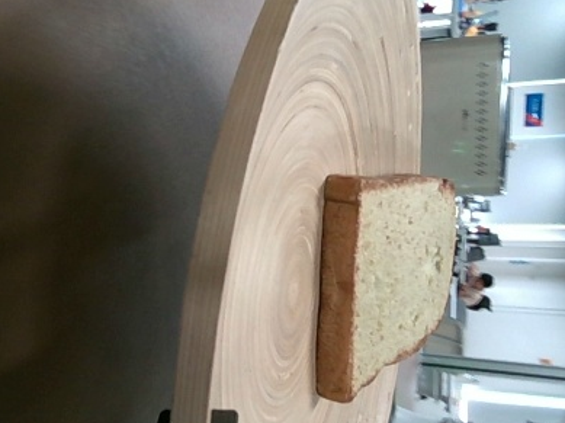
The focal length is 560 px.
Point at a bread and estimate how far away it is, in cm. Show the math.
Location: (389, 227)
Edges: (382, 367), (391, 175)
Size in pixels = √((391 - 382)² + (367 - 175)²) = 192 px
Physical size ≈ 10.6 cm
Depth = focal length · physical size / size in pixels = 560 · 10.6 / 192 = 30.9 cm
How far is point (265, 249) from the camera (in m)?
0.22
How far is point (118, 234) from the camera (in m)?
0.22
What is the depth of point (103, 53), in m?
0.21
